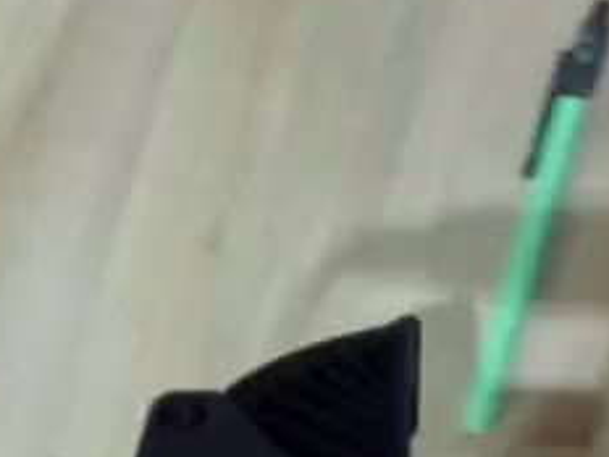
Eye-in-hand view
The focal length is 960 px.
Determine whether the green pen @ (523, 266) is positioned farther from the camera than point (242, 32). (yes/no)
No
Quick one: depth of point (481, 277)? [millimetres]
313
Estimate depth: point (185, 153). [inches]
13.8
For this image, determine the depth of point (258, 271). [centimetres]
33.8
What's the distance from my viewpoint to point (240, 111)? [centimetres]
34.7
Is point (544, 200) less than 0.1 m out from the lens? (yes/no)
No
